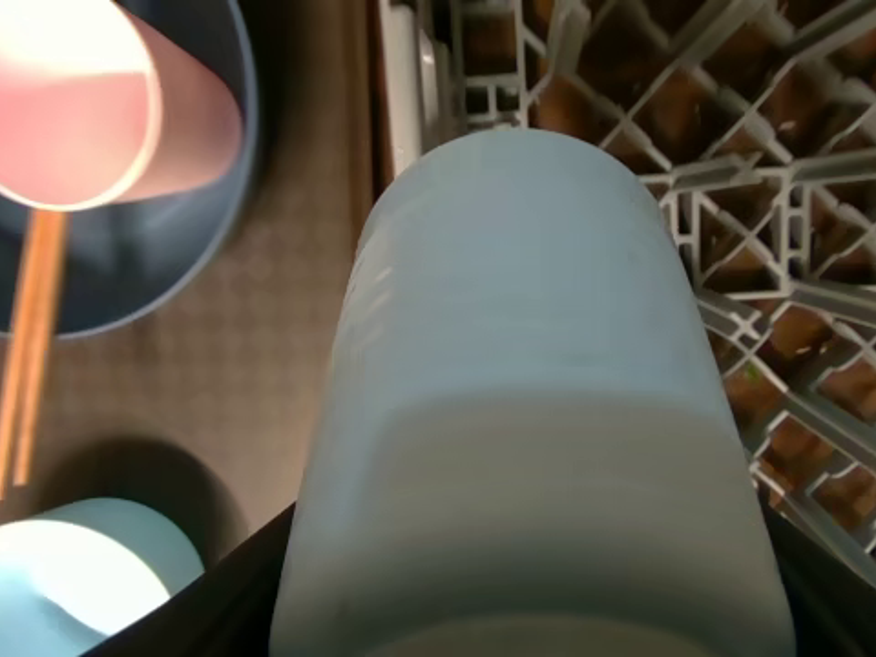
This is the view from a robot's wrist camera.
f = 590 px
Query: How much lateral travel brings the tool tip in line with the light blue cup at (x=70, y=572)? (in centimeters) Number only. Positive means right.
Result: -24.0
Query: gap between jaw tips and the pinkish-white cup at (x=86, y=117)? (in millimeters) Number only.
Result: 244
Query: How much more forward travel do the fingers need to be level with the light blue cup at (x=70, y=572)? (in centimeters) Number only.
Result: 16.3
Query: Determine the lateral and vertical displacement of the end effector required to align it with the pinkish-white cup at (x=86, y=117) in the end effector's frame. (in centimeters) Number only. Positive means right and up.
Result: -16.7, 5.0
